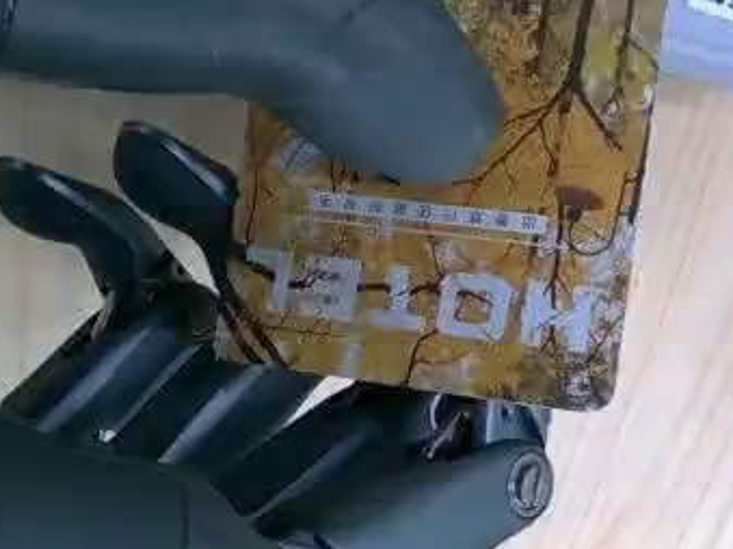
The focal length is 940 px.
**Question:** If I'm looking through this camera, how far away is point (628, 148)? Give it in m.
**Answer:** Around 0.116 meters

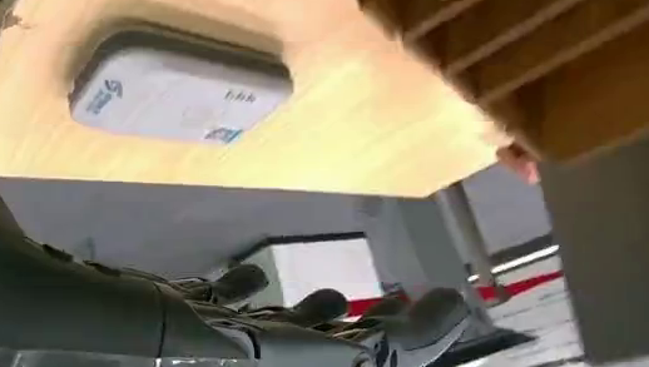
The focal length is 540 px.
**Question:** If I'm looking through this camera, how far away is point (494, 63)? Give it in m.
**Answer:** Around 0.247 meters

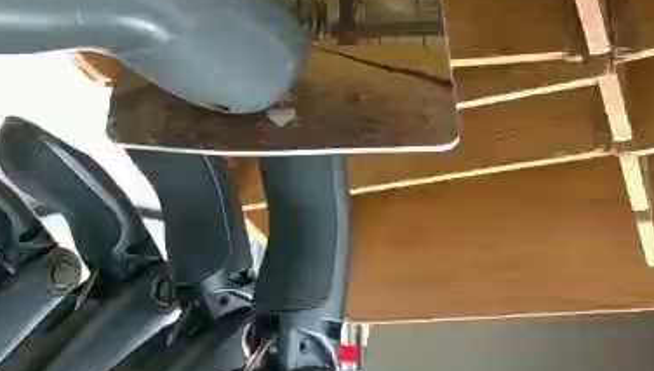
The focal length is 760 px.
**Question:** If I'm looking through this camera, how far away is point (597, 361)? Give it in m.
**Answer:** Around 0.302 meters

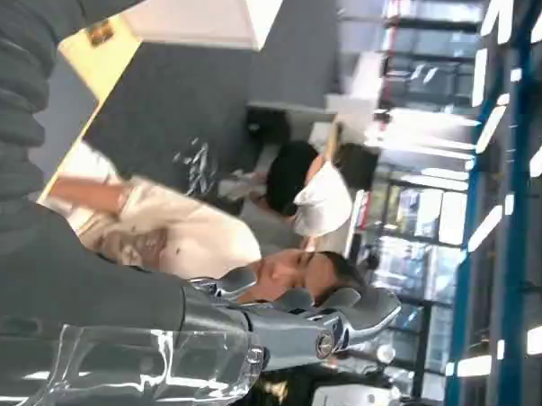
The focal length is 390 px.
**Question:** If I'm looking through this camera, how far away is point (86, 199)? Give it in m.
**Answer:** Around 0.933 meters

